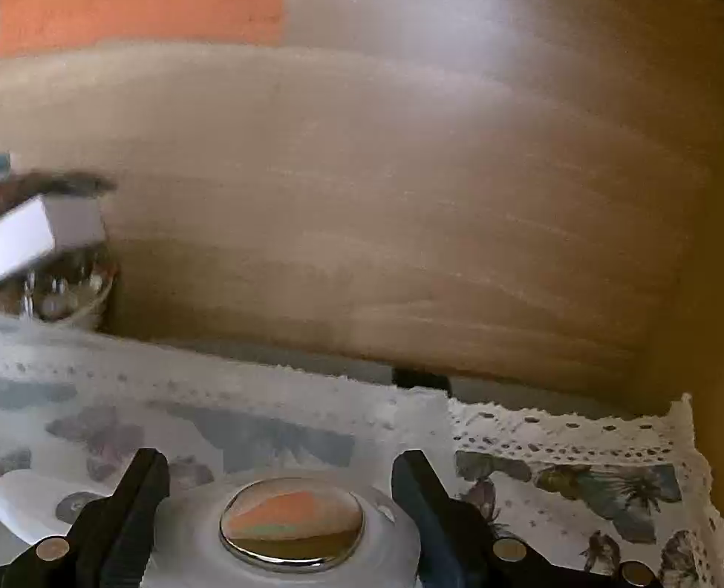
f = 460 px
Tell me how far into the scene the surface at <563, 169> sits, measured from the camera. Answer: 268 mm
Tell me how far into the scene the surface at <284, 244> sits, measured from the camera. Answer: 296 mm
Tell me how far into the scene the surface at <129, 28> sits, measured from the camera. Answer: 221 mm
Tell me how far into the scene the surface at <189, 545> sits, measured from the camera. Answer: 82 mm
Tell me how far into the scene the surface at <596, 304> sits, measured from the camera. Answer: 312 mm
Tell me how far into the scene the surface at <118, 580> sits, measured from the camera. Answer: 64 mm
